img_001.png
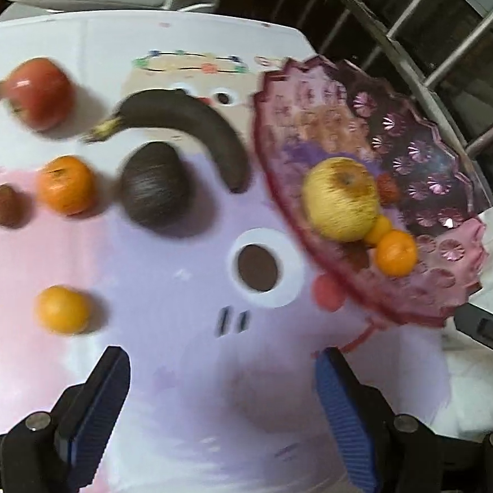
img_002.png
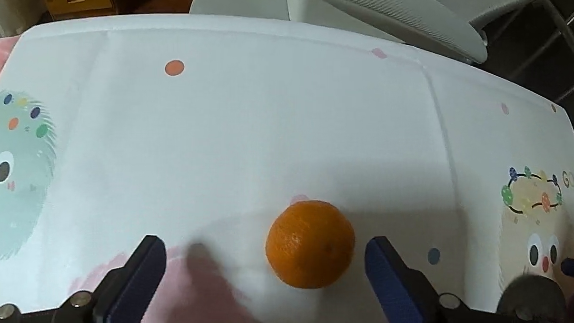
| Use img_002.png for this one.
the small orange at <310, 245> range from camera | 112 millimeters |
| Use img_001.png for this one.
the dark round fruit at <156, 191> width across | 51 millimeters |
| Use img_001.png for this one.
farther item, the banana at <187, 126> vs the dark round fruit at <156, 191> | the banana |
